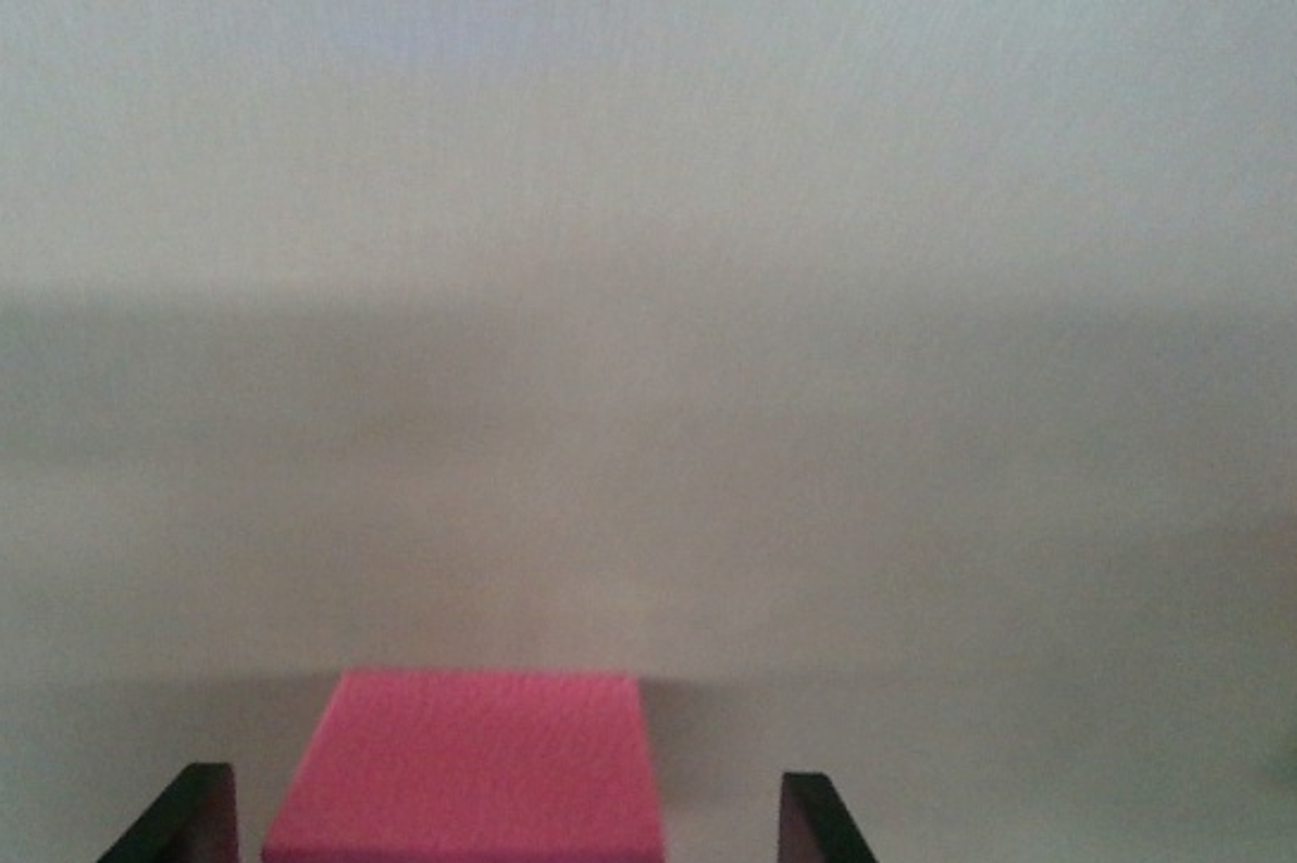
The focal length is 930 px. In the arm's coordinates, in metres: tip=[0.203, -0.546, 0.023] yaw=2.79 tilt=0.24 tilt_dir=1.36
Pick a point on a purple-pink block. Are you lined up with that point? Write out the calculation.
Purple-pink block: pixel (466, 828)
Where the gripper would land: (509, 817)
Error right in the picture ≈ -0.004 m
Error up in the picture ≈ 0.020 m
Picture right, in the arm's axes = (cos(yaw), sin(yaw)) = (cos(2.79), sin(2.79)) = (-0.939, 0.344)
Picture up, in the arm's axes = (-sin(yaw), cos(yaw)) = (-0.344, -0.939)
Move = error right × picture right + error up × picture up = -0.004 × (-0.939, 0.344) + 0.020 × (-0.344, -0.939) = (-0.003, -0.020) m
New position = tip + move = (0.203, -0.546) + (-0.003, -0.020) = (0.200, -0.566) m
Length of the move = √((-0.003)² + (-0.020)²) = 0.02022 m
Lined up (within 0.02 m)? 0.02022 ≥ 0.02, so no
